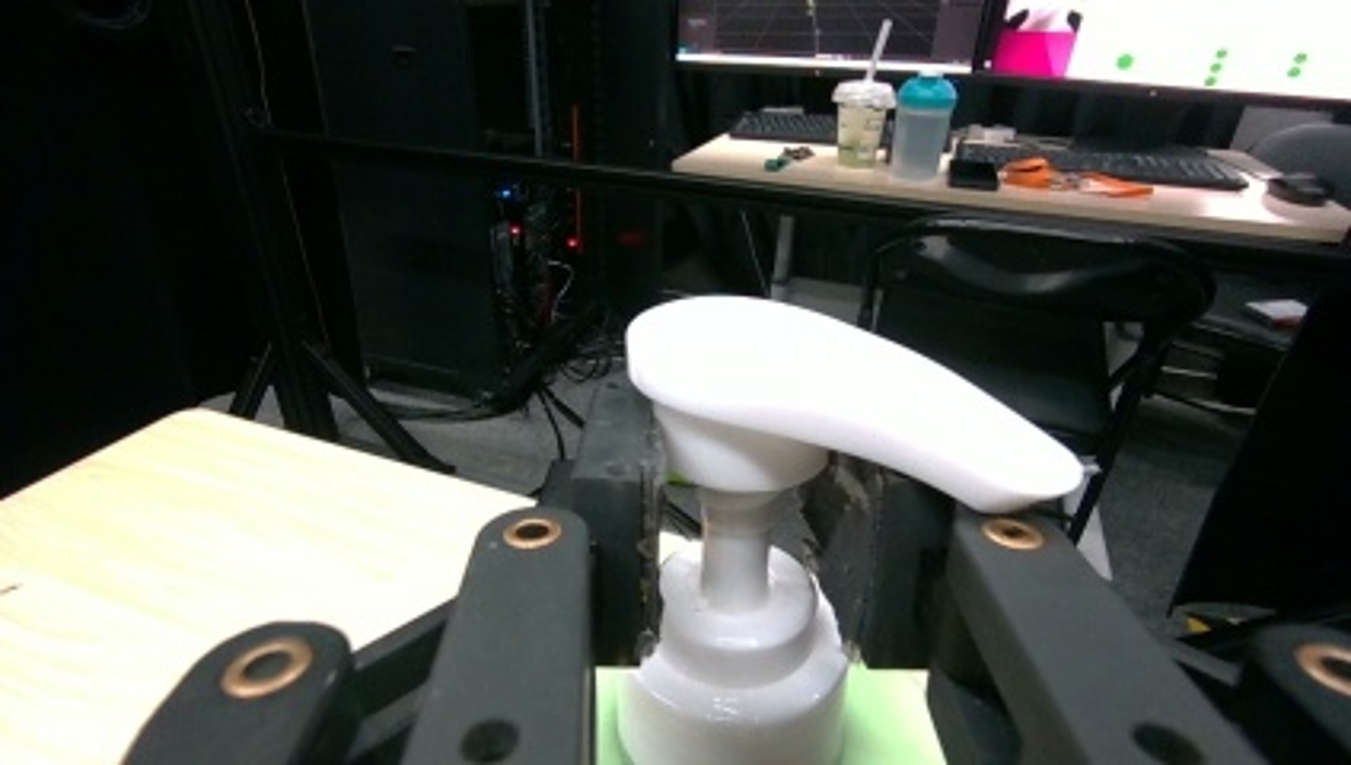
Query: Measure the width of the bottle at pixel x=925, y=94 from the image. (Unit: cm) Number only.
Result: 7.9
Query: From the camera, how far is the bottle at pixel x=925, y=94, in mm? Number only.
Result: 1064
